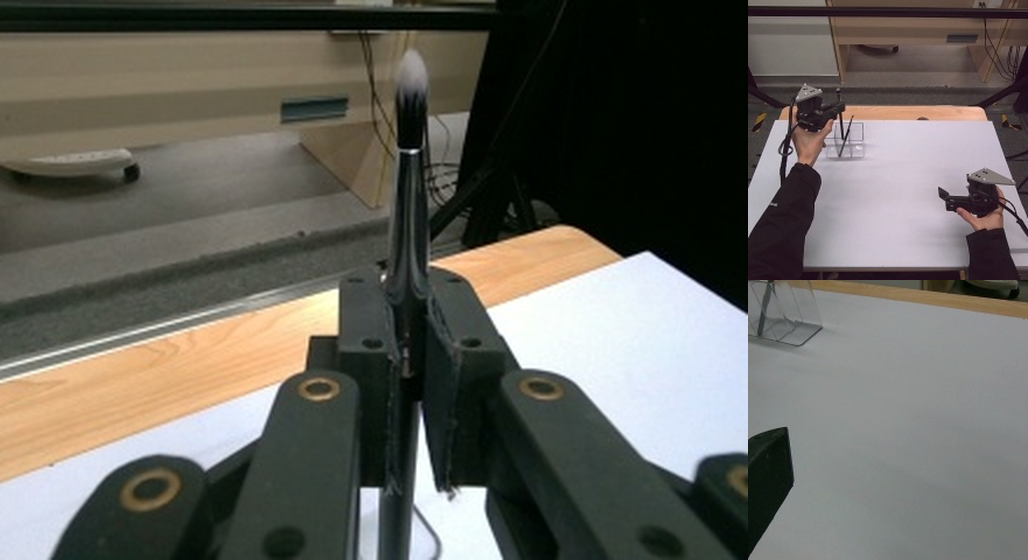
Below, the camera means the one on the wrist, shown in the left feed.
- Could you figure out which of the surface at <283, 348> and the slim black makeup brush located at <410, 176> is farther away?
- The surface at <283, 348>
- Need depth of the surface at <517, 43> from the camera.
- 1308 millimetres
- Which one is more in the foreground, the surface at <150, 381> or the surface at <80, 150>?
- The surface at <150, 381>
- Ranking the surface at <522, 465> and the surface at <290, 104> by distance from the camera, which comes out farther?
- The surface at <290, 104>
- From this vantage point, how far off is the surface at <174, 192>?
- 1680 millimetres
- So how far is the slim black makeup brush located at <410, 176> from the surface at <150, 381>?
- 337 millimetres
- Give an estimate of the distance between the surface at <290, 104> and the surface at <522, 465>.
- 1439 millimetres
